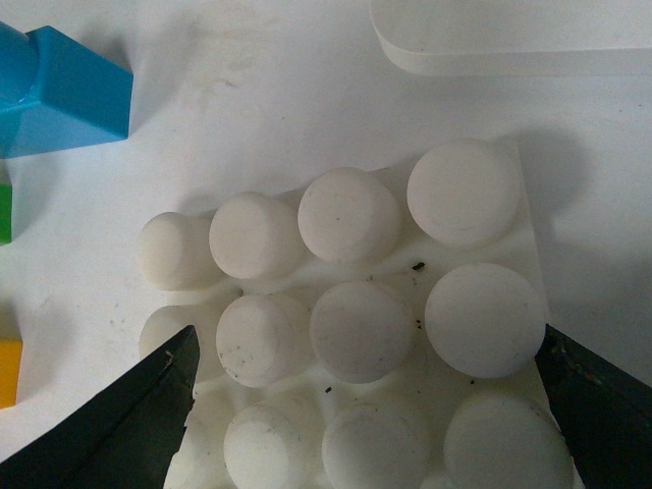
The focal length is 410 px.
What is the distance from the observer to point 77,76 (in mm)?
161

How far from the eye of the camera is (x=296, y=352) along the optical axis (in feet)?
0.36

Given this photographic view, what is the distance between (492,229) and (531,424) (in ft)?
0.13

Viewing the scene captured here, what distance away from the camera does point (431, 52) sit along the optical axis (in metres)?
0.12

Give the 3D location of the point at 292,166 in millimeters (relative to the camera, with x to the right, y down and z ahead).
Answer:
(-12, -29, 143)

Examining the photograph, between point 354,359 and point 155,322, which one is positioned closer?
point 354,359

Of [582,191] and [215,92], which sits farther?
[215,92]

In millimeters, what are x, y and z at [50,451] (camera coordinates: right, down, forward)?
(-42, 31, 61)

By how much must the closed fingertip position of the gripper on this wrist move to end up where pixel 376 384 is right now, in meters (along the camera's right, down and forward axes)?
(0.006, 0.015, 0.011)

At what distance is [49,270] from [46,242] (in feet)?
0.05

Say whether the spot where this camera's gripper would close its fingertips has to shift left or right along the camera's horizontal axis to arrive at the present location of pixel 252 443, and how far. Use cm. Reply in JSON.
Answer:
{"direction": "left", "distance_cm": 2.8}

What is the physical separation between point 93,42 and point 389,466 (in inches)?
8.98

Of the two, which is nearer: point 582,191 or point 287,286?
point 582,191

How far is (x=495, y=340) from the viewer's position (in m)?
0.08

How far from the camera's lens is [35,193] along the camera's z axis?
209mm

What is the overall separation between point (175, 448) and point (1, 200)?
0.20 metres

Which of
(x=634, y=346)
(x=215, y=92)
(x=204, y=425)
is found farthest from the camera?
(x=215, y=92)

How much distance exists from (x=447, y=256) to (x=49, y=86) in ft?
0.51

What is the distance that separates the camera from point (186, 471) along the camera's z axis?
0.11m

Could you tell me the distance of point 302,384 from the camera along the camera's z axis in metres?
0.12

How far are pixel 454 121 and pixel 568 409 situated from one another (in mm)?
81

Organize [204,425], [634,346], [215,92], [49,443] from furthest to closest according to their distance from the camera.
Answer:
[215,92]
[204,425]
[634,346]
[49,443]

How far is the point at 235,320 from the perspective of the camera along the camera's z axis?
113mm

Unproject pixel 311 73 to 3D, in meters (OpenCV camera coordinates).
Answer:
(-0.005, -0.062, 0.143)

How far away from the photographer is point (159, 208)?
0.549ft

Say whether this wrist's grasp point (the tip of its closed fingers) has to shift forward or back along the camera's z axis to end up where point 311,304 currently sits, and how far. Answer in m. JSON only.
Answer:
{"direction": "forward", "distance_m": 0.022}

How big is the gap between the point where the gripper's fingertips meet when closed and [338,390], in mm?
23
